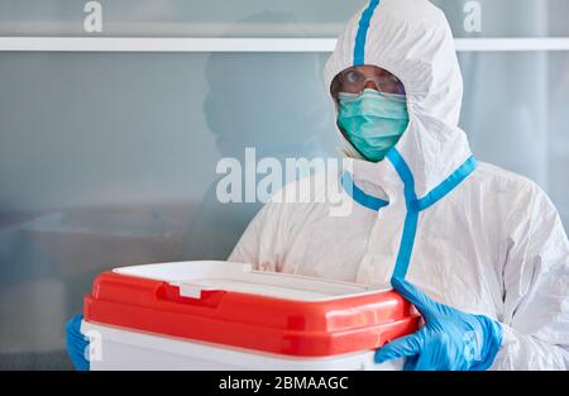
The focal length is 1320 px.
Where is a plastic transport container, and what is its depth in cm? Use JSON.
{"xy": [238, 320], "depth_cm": 190.6}
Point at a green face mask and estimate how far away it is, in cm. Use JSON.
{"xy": [373, 122], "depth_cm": 232.2}
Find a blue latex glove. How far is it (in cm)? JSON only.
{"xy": [443, 337], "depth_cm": 200.4}
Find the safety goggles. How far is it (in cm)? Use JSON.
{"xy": [363, 80], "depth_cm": 236.5}
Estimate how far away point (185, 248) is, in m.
2.657
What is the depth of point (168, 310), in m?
1.971
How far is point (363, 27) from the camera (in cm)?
233.8
